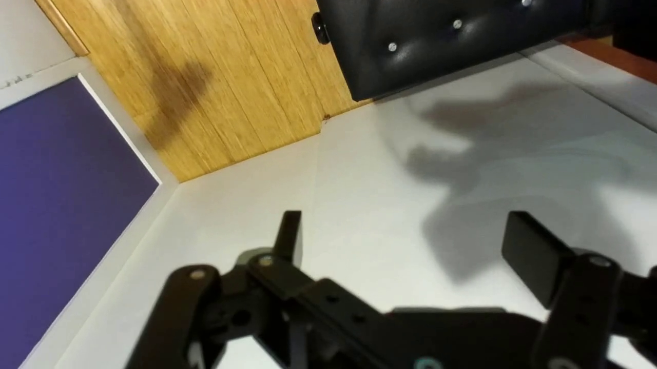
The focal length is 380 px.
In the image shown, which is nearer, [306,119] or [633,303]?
[633,303]

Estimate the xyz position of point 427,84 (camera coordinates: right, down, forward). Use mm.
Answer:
(334, -349, 1290)

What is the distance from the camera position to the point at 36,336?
86.5cm

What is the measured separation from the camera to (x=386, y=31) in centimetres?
77.6

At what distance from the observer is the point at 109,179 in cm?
122.6

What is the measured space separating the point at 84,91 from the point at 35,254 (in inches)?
23.13

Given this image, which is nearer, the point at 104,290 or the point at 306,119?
the point at 104,290

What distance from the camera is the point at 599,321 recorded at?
8.5 cm

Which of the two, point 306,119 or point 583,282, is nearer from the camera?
point 583,282

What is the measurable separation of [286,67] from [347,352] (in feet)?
4.27

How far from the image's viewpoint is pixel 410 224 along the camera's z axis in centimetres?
73.7

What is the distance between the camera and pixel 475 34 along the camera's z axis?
0.79 m

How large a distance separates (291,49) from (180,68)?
392 millimetres

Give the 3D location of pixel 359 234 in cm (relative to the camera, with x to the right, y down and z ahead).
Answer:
(6.0, 10.2, 77.9)

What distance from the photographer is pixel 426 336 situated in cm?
8.3

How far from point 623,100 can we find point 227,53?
1.10m

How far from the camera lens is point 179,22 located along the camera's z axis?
1.23 meters
